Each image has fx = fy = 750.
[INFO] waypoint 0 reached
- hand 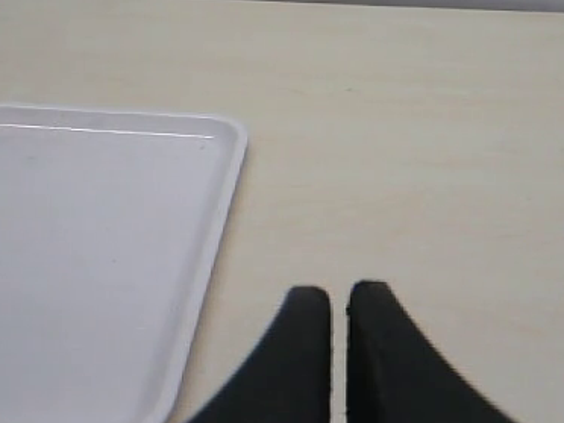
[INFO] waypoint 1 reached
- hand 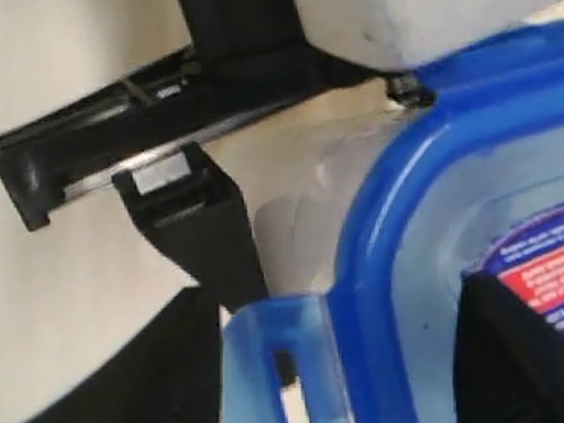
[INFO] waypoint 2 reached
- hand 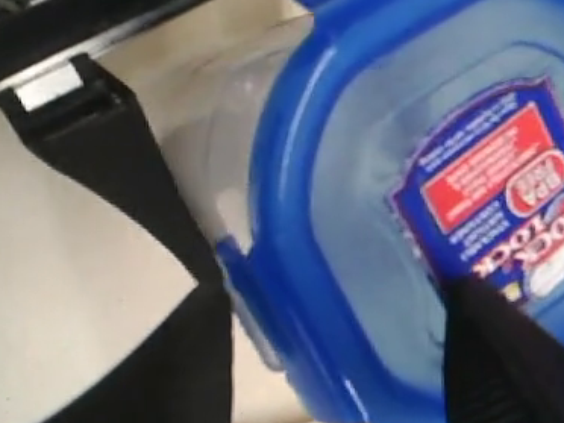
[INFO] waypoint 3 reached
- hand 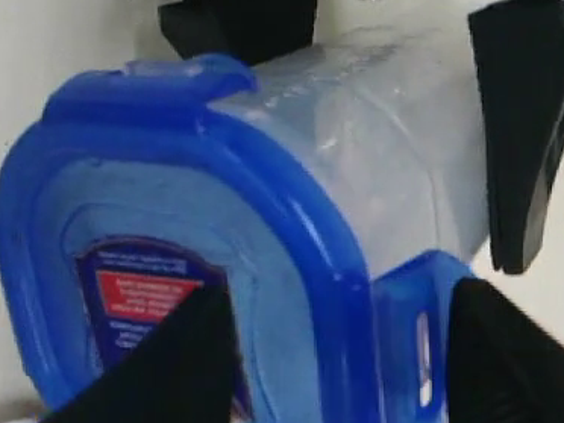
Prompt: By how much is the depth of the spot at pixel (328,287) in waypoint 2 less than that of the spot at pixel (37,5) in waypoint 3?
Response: 6.1 inches

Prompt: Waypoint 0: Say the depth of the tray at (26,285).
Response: 15.8 inches

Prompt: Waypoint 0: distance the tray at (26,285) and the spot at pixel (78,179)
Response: 3.6 inches

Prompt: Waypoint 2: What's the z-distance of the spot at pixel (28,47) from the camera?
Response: 5.6 inches

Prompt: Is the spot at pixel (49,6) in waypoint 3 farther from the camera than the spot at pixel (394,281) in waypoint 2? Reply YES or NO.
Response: YES

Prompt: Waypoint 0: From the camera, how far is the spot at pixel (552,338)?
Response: 14.7 inches

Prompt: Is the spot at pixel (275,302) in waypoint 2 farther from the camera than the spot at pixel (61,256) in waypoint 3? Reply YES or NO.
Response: NO

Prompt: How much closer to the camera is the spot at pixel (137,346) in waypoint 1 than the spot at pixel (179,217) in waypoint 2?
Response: 2.4 inches

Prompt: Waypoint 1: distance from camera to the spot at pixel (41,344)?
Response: 10.8 inches

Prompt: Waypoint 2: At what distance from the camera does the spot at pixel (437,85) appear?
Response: 4.3 inches

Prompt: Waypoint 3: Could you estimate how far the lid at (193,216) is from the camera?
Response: 4.7 inches

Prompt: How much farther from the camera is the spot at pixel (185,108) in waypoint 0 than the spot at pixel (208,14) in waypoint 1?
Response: 15.4 inches

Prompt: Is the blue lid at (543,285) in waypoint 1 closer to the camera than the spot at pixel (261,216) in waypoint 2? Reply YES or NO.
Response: NO

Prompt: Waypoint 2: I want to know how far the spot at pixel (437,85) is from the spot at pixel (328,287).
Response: 1.3 inches

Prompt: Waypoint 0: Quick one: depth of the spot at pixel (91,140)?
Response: 19.9 inches

